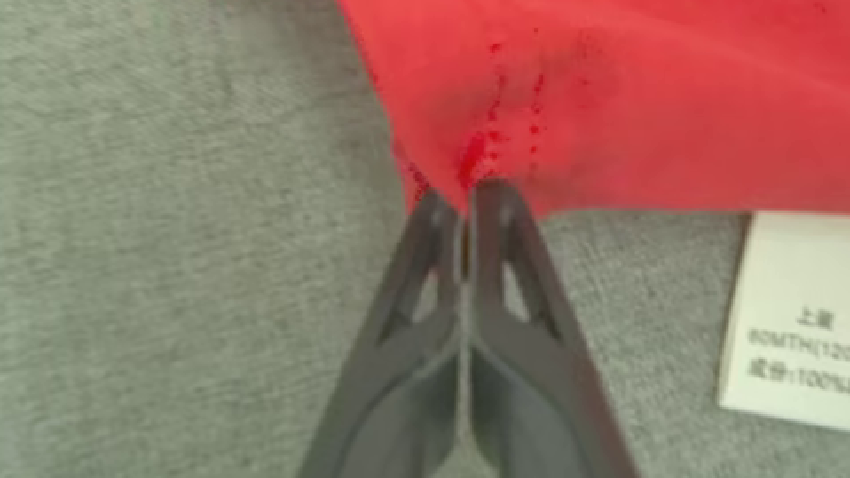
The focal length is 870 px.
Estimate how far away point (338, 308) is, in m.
0.119
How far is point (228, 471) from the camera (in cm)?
11.3
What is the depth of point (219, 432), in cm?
11.4
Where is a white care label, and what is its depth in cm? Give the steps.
Position in the image: (824, 324)
Endpoints: (797, 423), (837, 215)
Apparent size = √((837 - 797)² + (423 - 215)²) = 212 px
Physical size ≈ 3.0 cm
Distance = focal length × physical size / apparent size = 870 × 3.0 / 212 = 12.3 cm
